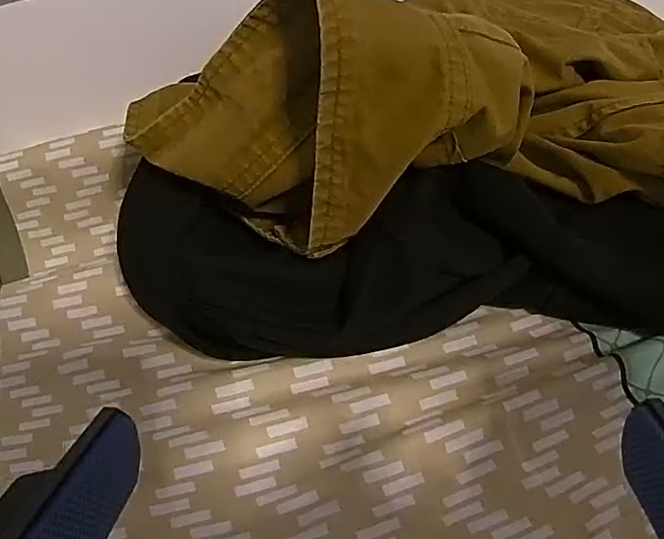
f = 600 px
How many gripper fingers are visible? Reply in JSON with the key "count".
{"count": 2}
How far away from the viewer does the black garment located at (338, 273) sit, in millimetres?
That's 261 millimeters.
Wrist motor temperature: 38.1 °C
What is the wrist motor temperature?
38.1 °C
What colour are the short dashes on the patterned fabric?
Off-white
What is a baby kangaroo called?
A joey
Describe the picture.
An olive-brown garment lies on top of a black one on beige fabric patterned with pale dashes, with two gripper fingers at the lower edges.
